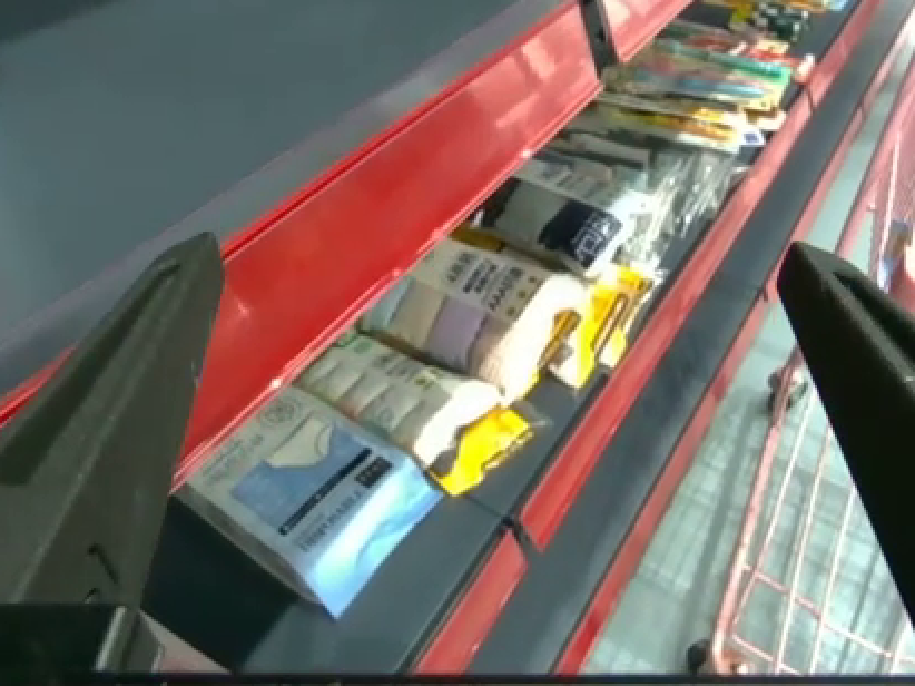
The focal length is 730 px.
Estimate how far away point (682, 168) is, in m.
0.82
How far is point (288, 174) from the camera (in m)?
0.19
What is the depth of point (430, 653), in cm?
51.3
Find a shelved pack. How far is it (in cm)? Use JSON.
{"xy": [310, 493], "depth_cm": 54.2}
